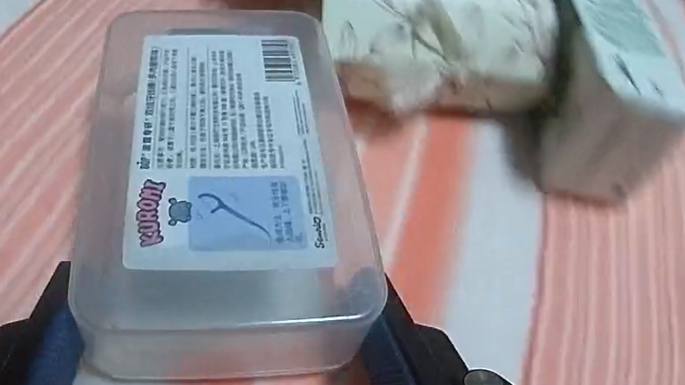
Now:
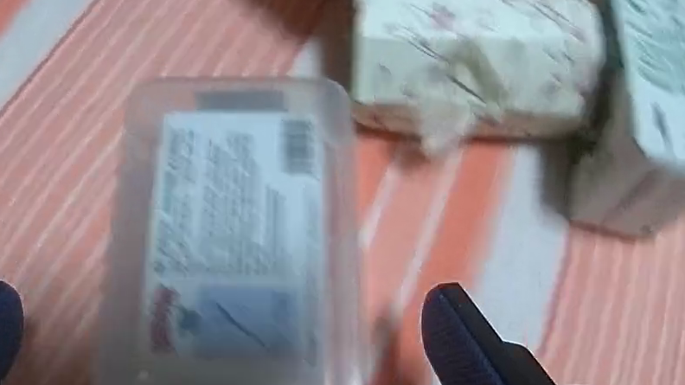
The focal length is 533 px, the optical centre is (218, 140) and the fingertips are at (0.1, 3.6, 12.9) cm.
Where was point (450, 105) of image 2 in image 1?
[415, 63]
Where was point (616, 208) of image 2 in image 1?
[587, 166]
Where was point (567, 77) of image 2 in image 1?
[526, 42]
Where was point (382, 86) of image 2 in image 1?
[349, 44]
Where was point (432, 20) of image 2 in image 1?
out of view
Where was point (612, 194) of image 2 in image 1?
[582, 151]
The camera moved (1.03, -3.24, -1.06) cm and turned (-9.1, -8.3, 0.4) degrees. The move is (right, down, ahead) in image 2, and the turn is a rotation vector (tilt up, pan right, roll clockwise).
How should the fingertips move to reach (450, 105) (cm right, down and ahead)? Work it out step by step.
In image 1: (415, 63)
Lens distortion: large, but it has little effect on this depth
Corrected for the turn = (415, 63) rotated by (9.1, 8.3, -0.4) degrees = (518, -37)
Parallax in y = -37 − 105 = -142 px
Pixels from centre = -37 − 140 = -177 px
Depth = (focal length × move down − pixels from centre × move ahead) / parallax = (533 × (-3.24) − (-177) × (-1.06)) / (-142) = (-1726.92 − 187.62) / (-142) = -1914.54 / (-142) = 13.5 cm
Right of the camera ≈ 6.3 cm
Down from the camera ≈ -0.9 cm
From the fingertips = (right, down, depth) − fingertips = (6.3, -0.9, 13.5) − (0.1, 3.6, 12.9) = (6.2, -4.5, 0.6) cm
Between the fingers? no
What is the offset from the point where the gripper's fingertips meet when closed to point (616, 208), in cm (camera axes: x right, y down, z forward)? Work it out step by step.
In image 1: (587, 166)
Lens distortion: too large to triangulate
Estimated depth ≈ 12.4 cm
Right of the camera ≈ 11.8 cm
Down from the camera ≈ 2.0 cm
From the fingertips = (right, down, depth) − fingertips = (11.8, 2.0, 12.4) − (0.1, 3.6, 12.9) = (11.7, -1.6, -0.5) cm
Between the fingers? no
